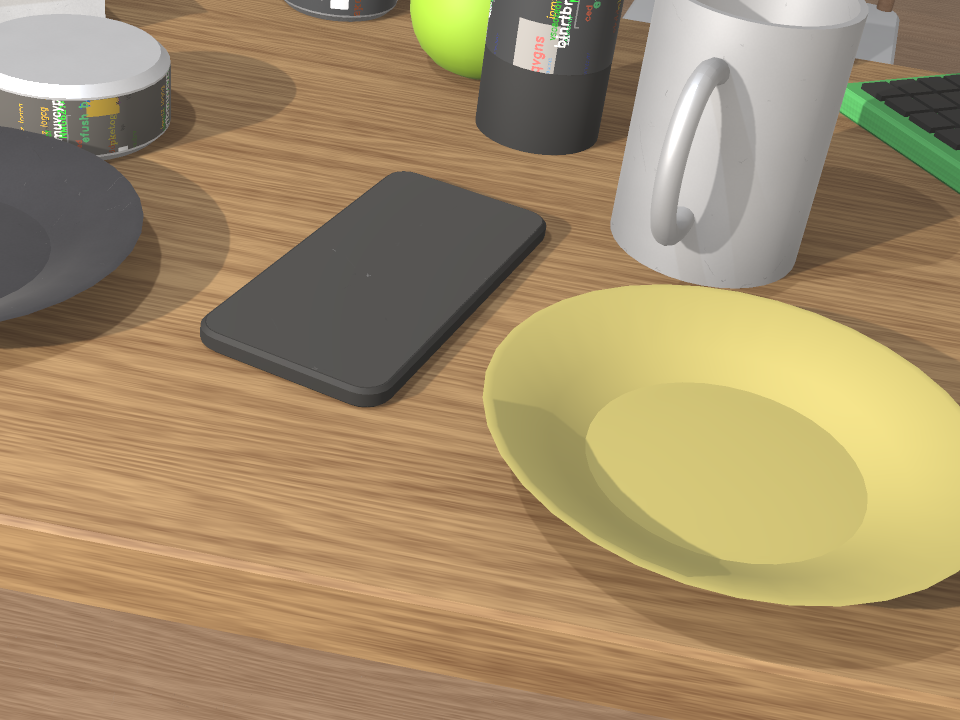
Which would the camera see as farther away: the plate seen at (732, 443) or the can seen at (84, 82)? Reply in plain English. I think the can.
What's the camera depth reading for the spot at (941, 411)? Reply in plain English. 0.464 metres from the camera.
I'd like the distance from the camera to the mug seen at (736, 137). Reply in plain English. Approximately 0.519 metres.
In this image, is the spot at (695, 457) over 0.73 metres away from the camera? Reply YES or NO. NO
Estimate the distance between the camera and the spot at (323, 206). Reply in plain English. It's 0.571 metres away.
